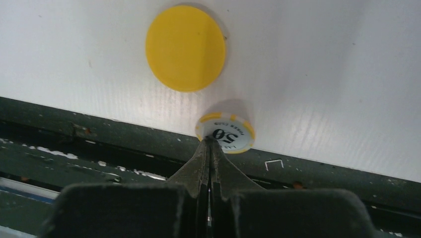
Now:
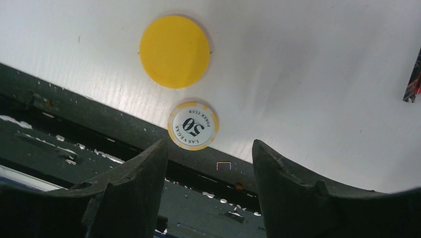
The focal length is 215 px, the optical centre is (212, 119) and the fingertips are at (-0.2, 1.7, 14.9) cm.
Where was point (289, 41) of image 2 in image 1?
out of view
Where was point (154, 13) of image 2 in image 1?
[152, 12]
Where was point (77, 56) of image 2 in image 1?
[94, 81]
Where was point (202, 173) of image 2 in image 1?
[251, 176]
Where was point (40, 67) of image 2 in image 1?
[67, 100]
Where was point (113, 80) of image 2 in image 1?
[132, 96]
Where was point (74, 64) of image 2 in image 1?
[94, 90]
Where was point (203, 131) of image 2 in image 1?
[237, 139]
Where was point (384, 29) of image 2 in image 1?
out of view
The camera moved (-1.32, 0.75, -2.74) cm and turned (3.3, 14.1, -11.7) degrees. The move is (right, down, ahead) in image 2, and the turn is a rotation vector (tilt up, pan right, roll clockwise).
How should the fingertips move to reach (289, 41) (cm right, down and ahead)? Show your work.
Same point in image 1: out of view, so can't triangulate
Depth ≈ 15.1 cm
Right of the camera = (x − centre x) × depth ÷ focal length = (289 − 212) × 15.1 ÷ 215 = 5.4 cm
Down from the camera = (y − centre y) × depth ÷ focal length = (41 − 119) × 15.1 ÷ 215 = -5.5 cm
From the fingertips = (right, down, depth) − fingertips = (5.4, -5.5, 15.1) − (-0.2, 1.7, 14.9) = (5.6, -7.2, 0.2) cm
Between the fingers? no
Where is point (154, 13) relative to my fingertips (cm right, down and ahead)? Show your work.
Same point in image 1: (152, 12)
Lens distortion: small
Corrected for the turn = (152, 12) rotated by (-3.3, -14.1, 11.7) degrees = (117, 2)
Disparity in x = 117 − 154 = -37 px
Pixels from centre = 117 − 212 = -95 px
Depth = (focal length × move right − pixels from centre × move ahead) ÷ disparity = (215 × (-1.32) − (-95) × (-2.74)) ÷ (-37) = (-283.8 − 260.3) ÷ (-37) = -544.1 ÷ (-37) = 14.7 cm
Right of the camera = (x − centre x) × depth ÷ focal length = (154 − 212) × 14.7 ÷ 215 = -4.0 cm
Down from the camera = (y − centre y) × depth ÷ focal length = (13 − 119) × 14.7 ÷ 215 = -7.2 cm
From the fingertips = (right, down, depth) − fingertips = (-4.0, -7.2, 14.7) − (-0.2, 1.7, 14.9) = (-3.8, -8.9, -0.2) cm
Between the fingers? no
